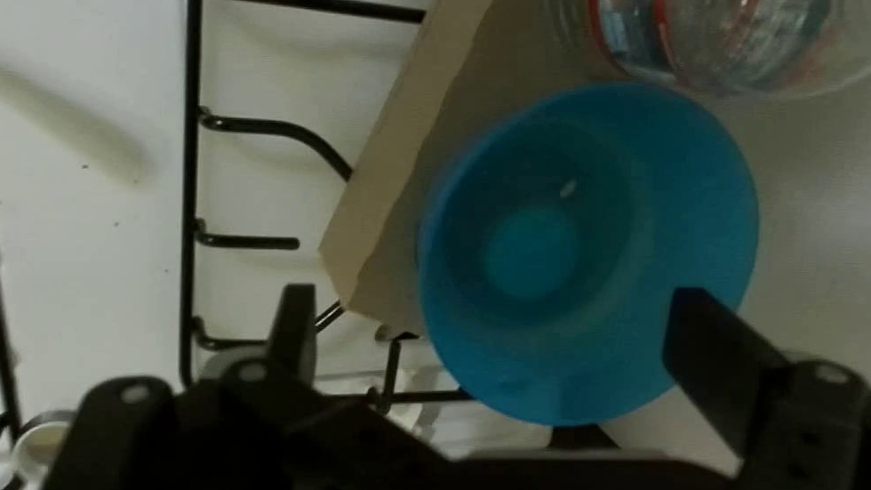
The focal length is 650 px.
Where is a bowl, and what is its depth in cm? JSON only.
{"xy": [575, 266], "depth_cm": 27.8}
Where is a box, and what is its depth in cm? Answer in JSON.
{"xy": [406, 160], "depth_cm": 26.1}
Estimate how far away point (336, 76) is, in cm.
34.9
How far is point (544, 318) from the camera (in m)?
0.278
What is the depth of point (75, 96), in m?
0.320
